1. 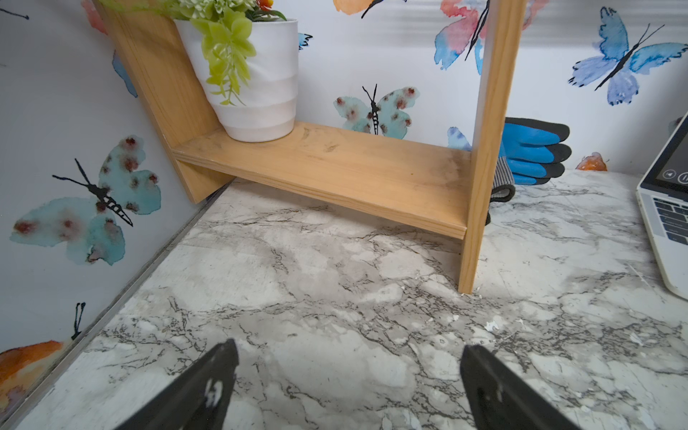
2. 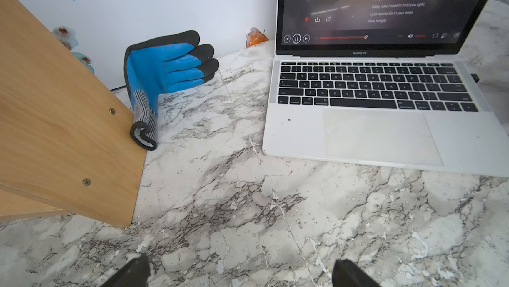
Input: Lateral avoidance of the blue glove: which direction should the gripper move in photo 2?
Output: right
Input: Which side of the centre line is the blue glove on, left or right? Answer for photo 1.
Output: right
